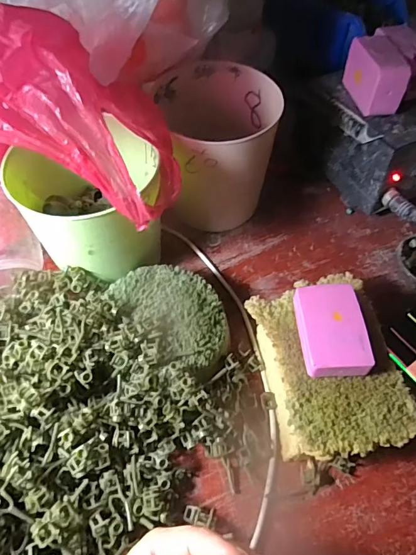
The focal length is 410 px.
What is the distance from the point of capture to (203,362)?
0.299 meters

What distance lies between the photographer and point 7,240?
32.9 centimetres

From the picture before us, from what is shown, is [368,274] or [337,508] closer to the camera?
[337,508]

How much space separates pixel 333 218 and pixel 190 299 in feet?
0.646

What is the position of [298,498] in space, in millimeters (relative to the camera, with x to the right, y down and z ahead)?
(63, 153, 283)

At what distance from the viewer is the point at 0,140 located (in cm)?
23.7

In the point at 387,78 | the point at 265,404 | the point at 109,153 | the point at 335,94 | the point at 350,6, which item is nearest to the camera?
the point at 109,153

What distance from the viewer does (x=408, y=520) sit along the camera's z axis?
0.916 ft

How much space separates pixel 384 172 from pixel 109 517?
35.3 cm

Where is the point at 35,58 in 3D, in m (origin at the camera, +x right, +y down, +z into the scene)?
(-0.099, -0.125, 0.233)

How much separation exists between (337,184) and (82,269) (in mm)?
281

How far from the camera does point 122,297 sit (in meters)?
0.326

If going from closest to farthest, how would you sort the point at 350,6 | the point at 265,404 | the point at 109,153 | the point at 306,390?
the point at 109,153 → the point at 306,390 → the point at 265,404 → the point at 350,6

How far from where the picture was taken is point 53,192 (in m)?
0.343

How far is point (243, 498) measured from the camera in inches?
11.18

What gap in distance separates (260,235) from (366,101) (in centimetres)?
15.6

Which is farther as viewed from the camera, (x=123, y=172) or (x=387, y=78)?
(x=387, y=78)

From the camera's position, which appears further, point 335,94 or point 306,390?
point 335,94

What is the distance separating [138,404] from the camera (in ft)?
0.916

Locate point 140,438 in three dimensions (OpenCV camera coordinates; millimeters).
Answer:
(-46, 110, 280)

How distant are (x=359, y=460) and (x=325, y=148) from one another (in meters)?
0.308

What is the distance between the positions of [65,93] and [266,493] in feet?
0.959

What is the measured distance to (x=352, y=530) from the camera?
0.274 metres
